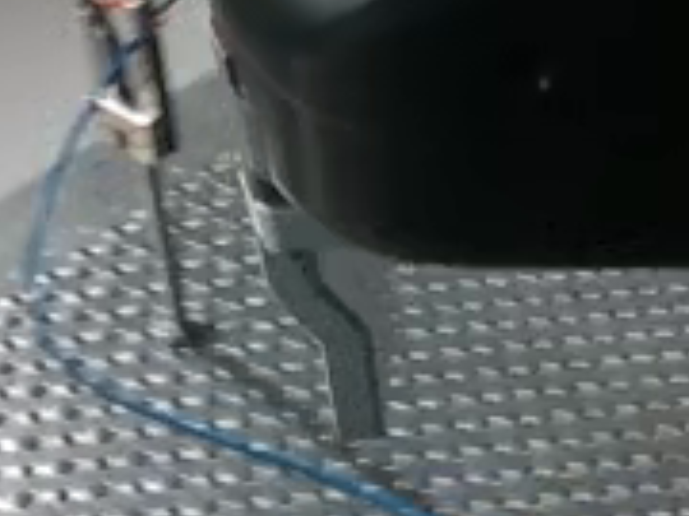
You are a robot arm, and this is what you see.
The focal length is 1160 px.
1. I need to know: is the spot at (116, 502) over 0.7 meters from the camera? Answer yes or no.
no
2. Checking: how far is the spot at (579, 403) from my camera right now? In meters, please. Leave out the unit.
0.491
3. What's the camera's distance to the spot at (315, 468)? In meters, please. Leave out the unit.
0.474
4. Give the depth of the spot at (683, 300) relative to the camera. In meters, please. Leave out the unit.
0.533
